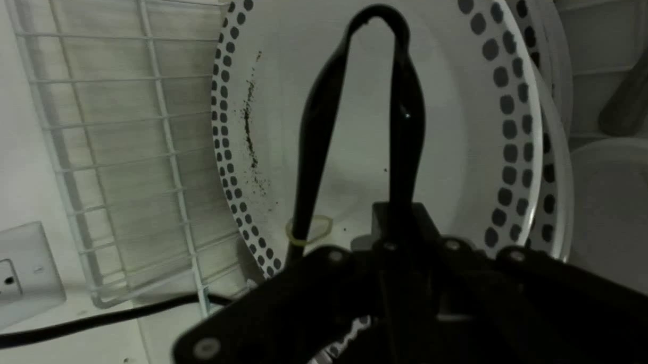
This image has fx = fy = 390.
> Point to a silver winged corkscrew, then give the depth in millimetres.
I can't see the silver winged corkscrew here.
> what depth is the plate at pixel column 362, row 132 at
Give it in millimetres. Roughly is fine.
261 mm
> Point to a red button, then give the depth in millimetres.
This photo doesn't show any red button.
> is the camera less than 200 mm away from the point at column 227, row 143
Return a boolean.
False
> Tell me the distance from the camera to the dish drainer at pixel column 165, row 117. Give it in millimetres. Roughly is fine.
377 mm
